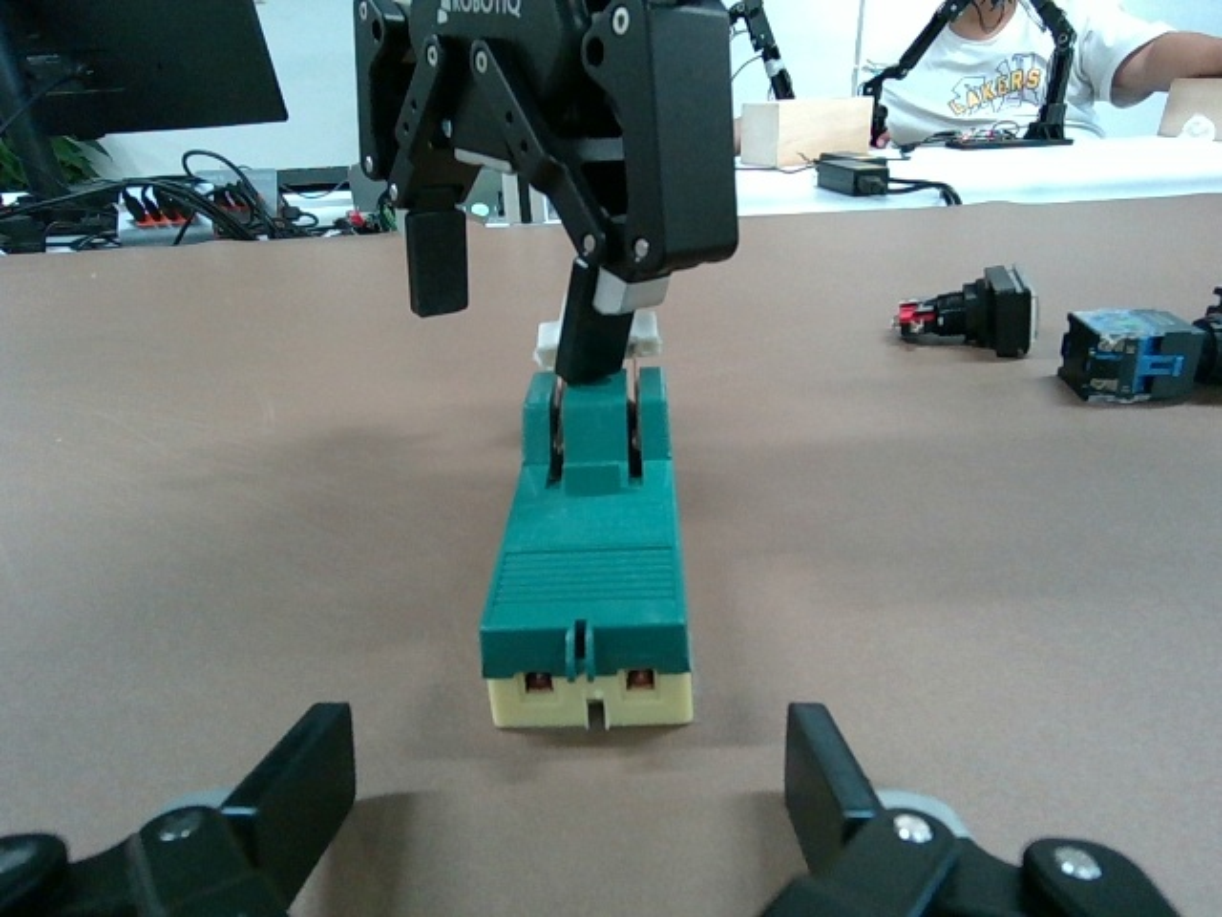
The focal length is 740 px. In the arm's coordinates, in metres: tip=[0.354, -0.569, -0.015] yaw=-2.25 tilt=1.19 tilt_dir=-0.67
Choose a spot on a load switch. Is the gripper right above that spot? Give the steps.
Load switch: at (583, 572)
Where the gripper would land: (570, 746)
Gap right in the image ≈ 0.005 m
Gap up in the image ≈ 0.017 m
Image right, in the arm's axes = (cos(yaw), sin(yaw)) = (cos(-2.25), sin(-2.25)) = (-0.628, -0.778)
Image up, in the arm's axes = (-sin(yaw), cos(yaw)) = (0.778, -0.628)
Move = gap right × image right + gap up × image up = 0.005 × (-0.628, -0.778) + 0.017 × (0.778, -0.628) = (0.010, -0.015) m
Goal = tip + move = (0.354, -0.569) + (0.010, -0.015) = (0.364, -0.584) m
Length of the move = √(0.010² + (-0.015)²) = 0.018 m
Lined up (within 0.02 m)? 0.018 < 0.02, so yes
